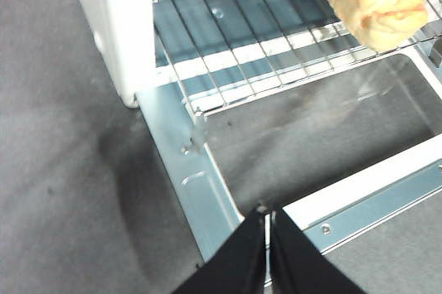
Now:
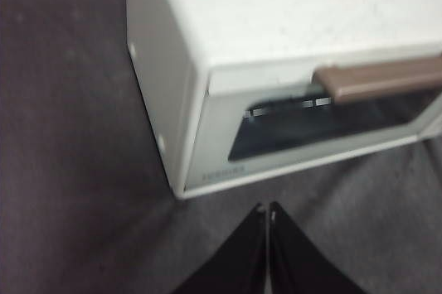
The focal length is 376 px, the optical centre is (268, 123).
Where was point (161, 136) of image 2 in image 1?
[96, 33]
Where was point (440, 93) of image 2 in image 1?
out of view
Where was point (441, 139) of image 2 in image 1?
[437, 27]
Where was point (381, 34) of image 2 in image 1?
out of view
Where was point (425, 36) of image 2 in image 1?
out of view
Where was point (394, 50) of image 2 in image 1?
out of view
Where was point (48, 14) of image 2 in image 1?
out of view
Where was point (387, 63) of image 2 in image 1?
out of view
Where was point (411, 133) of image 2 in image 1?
hidden
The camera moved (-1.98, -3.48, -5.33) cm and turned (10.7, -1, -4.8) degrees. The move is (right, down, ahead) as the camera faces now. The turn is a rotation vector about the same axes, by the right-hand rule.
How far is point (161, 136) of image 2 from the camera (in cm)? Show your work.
Match in image 1: (96, 33)
Lens distortion: small
Without the rotation = (96, 33) rotated by (-10.7, 1, 4.8) degrees = (114, 92)
Parallax in x = 114 - 161 = -47 px
Pixels from centre = 114 - 268 = -154 px
Depth = (focal length * move right - pixels from centre * move ahead) / parallax = (376 * (-1.98) - (-154) * (-5.33)) / (-47) = (-744.48 - 820.82) / (-47) = -1565.3 / (-47) = 33.3 cm
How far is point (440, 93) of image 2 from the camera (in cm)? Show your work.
Match in image 1: out of view, so can't triangulate
Depth by eye ~ 40.8 cm
